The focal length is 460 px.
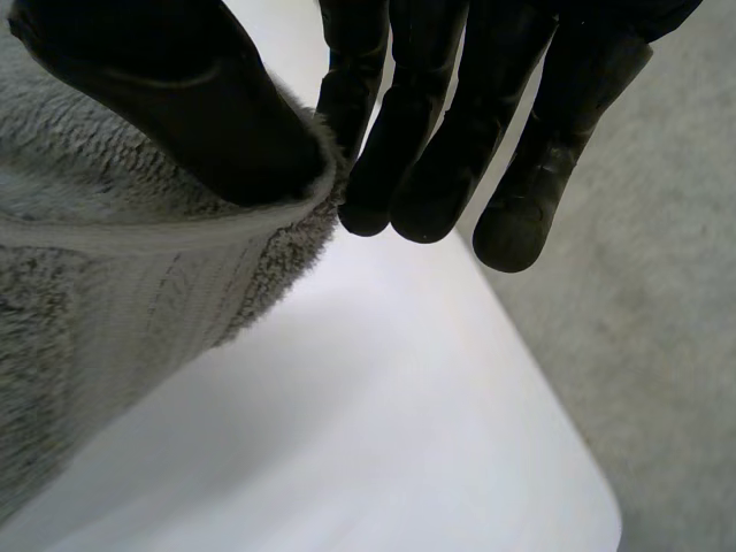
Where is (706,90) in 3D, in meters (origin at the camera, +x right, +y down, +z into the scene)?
(0.375, -0.199, 0.491)

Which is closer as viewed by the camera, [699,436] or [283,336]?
[283,336]

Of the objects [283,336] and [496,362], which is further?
[496,362]

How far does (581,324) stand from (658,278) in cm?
11.2

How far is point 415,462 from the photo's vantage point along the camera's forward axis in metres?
0.42

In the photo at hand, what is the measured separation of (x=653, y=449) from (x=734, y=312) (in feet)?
0.67

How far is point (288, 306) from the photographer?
0.43m

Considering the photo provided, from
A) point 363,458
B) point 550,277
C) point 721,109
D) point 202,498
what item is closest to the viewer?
point 202,498

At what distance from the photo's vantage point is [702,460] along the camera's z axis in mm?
554

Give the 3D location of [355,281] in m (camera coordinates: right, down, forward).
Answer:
(-0.009, 0.010, 0.519)

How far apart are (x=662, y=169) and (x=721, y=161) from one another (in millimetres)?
54

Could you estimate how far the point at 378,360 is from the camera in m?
0.47

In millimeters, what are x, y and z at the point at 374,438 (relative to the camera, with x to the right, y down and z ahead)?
(9, 149, 406)

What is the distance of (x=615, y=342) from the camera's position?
591 millimetres

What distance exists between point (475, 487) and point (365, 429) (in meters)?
0.14

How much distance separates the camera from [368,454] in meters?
0.39

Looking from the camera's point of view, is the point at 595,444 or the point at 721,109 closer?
the point at 721,109

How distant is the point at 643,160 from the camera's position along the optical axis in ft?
1.76

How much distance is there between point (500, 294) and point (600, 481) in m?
0.29

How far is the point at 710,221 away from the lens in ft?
1.67

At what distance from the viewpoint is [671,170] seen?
0.52 meters

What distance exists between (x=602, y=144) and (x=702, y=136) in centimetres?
10.1

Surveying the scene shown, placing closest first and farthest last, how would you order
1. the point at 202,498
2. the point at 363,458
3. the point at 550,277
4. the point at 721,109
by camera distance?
1. the point at 202,498
2. the point at 363,458
3. the point at 721,109
4. the point at 550,277
